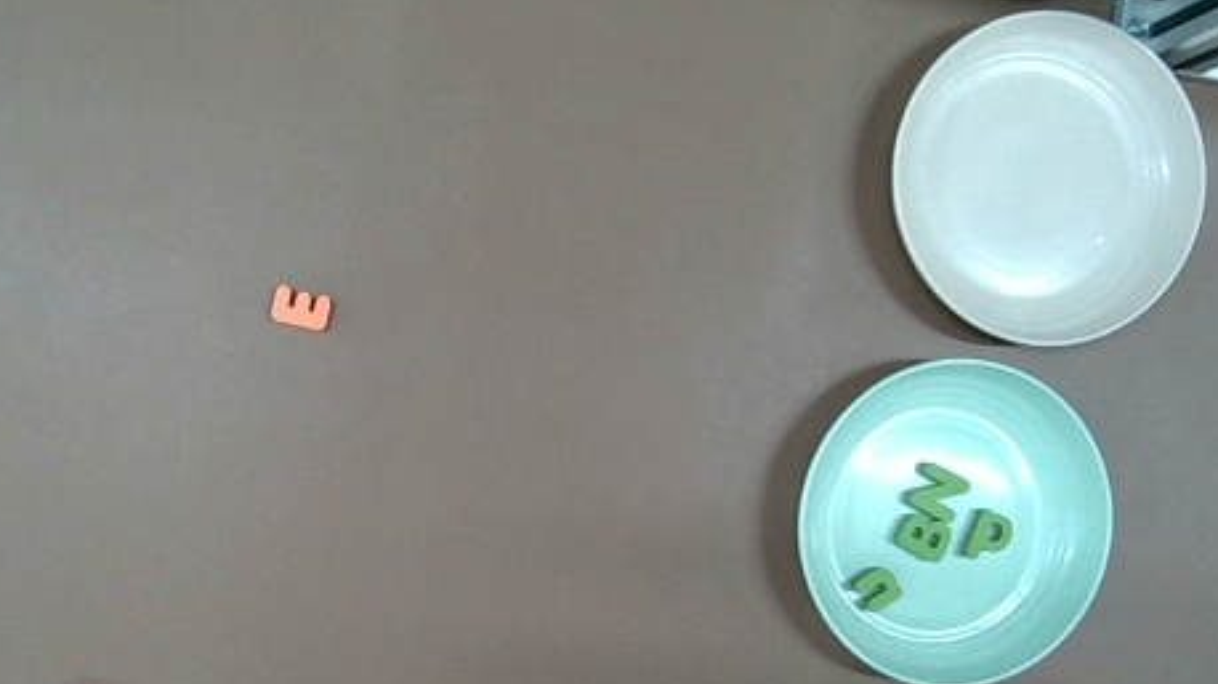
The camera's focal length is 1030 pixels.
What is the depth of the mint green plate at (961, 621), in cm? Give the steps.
Physical size ≈ 19.4 cm
Edges: (799, 524), (1110, 524)
Size in pixels = 1110 - 799 = 311 px
Distance = focal length * physical size / size in pixels = 1030 * 19.4 / 311 = 64.3 cm
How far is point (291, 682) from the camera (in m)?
0.606
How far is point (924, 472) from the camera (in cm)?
62.8
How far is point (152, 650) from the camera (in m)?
0.598
